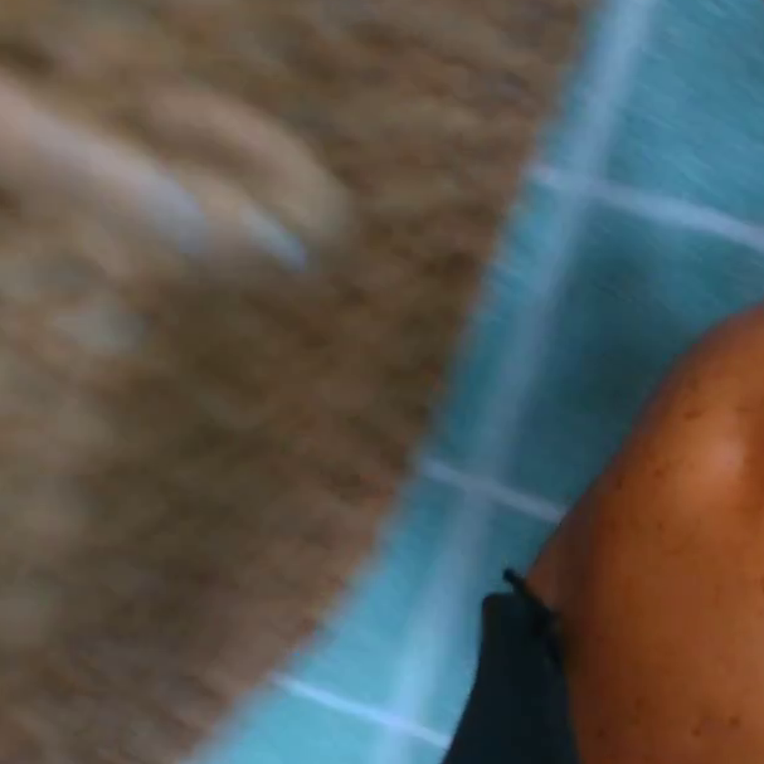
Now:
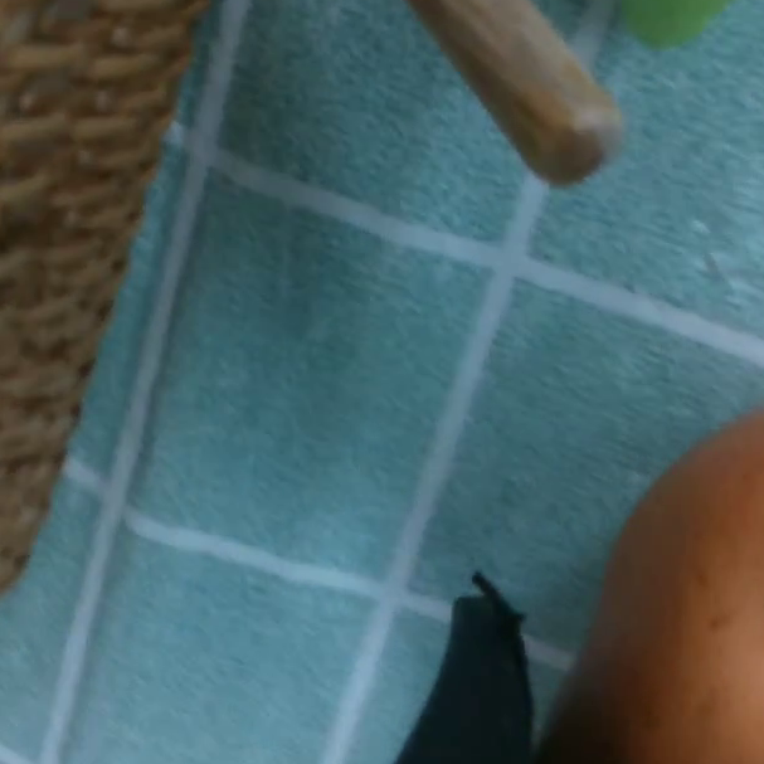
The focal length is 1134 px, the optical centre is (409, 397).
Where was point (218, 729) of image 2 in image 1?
hidden
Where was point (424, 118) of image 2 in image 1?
out of view
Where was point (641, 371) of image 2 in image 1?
out of view
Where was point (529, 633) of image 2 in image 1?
out of view
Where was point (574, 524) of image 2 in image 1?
out of view
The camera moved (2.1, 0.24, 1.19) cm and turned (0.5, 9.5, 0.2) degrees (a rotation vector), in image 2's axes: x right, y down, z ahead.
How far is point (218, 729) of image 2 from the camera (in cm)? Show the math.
In image 1: hidden, so can't triangulate
Depth by eye ~ 15.2 cm
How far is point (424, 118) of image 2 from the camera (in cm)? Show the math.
In image 1: out of view, so can't triangulate
Depth by eye ~ 12.1 cm
